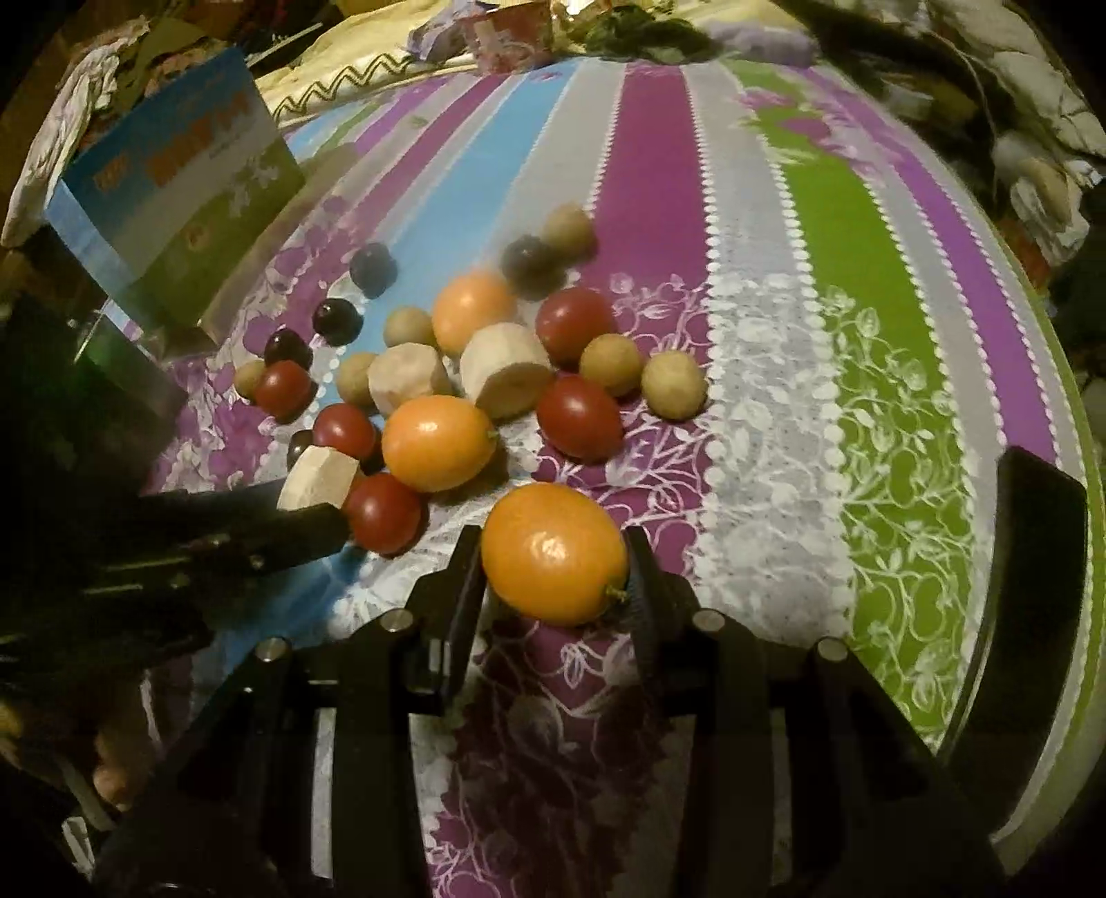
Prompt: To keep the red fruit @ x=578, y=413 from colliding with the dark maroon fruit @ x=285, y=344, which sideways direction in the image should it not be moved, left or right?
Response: left

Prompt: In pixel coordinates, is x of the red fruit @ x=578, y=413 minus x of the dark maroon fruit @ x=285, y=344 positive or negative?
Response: positive

